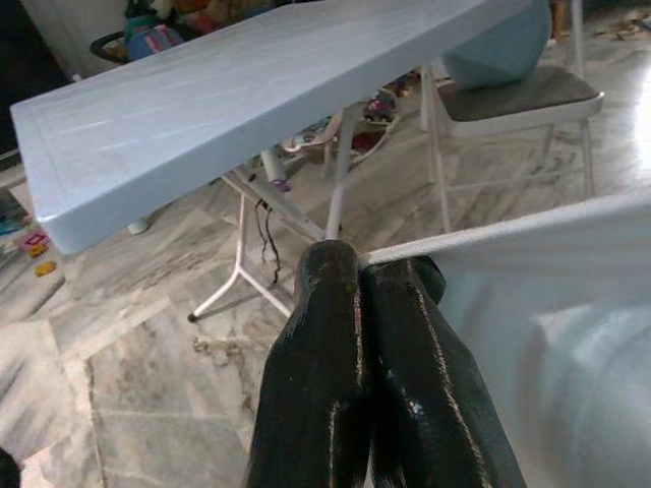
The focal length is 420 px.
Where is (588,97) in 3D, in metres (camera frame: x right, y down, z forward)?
(0.626, -0.349, 0.993)

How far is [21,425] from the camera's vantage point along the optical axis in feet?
3.653

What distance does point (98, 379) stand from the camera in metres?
1.171

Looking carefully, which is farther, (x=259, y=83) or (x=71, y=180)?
(x=259, y=83)

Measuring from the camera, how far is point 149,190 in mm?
391

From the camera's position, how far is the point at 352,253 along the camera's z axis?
9.0cm

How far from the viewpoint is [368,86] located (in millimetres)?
519

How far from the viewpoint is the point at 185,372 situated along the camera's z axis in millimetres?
1120

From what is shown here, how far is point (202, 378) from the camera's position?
1.092 meters

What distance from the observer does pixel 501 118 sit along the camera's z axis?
3.323 ft

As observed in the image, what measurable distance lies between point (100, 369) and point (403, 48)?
3.918ft

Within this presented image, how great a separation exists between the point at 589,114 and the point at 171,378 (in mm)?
1264

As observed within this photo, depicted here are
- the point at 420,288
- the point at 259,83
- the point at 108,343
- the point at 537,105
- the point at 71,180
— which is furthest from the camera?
the point at 108,343

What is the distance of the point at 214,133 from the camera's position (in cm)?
42.3

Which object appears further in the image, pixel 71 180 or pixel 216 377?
pixel 216 377

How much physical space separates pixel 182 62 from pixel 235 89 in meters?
0.364

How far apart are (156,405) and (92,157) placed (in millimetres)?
805

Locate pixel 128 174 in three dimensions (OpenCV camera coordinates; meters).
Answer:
(-0.189, -0.063, 0.387)

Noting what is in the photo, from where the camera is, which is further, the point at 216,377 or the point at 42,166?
the point at 216,377

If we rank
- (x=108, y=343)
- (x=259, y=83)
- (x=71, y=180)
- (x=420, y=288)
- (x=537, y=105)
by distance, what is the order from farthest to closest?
(x=108, y=343) → (x=537, y=105) → (x=259, y=83) → (x=71, y=180) → (x=420, y=288)

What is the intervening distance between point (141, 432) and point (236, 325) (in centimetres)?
35.8

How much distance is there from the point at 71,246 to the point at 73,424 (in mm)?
941

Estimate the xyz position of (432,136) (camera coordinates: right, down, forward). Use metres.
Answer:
(0.315, -0.319, 1.253)
